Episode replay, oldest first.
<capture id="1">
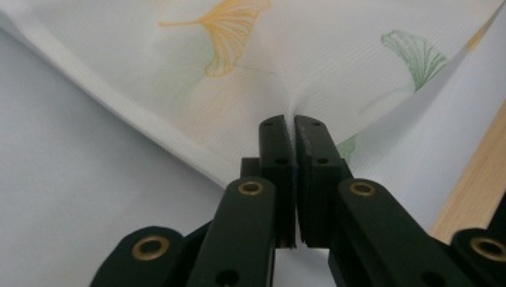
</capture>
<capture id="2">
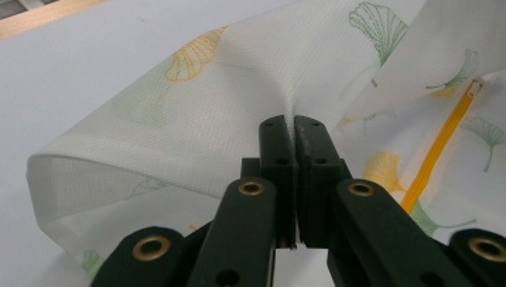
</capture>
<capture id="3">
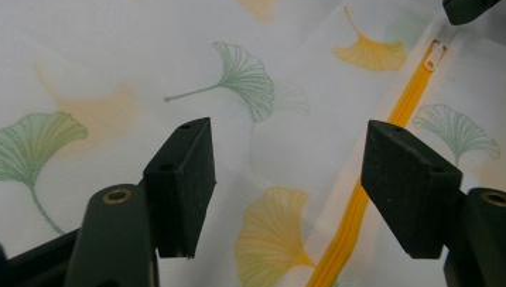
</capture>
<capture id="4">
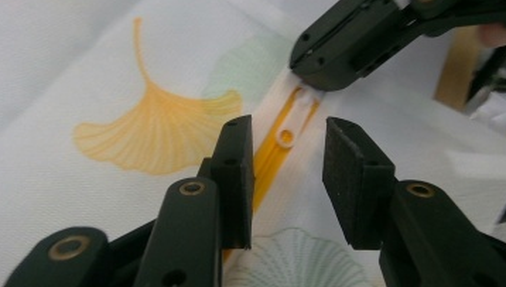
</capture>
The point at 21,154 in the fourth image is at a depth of 4 in.
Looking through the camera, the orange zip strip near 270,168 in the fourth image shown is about 4 in away.
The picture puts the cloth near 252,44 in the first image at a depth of 7 in.
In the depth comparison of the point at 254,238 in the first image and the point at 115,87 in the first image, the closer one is the point at 254,238 in the first image.
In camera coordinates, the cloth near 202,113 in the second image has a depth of 6 in.
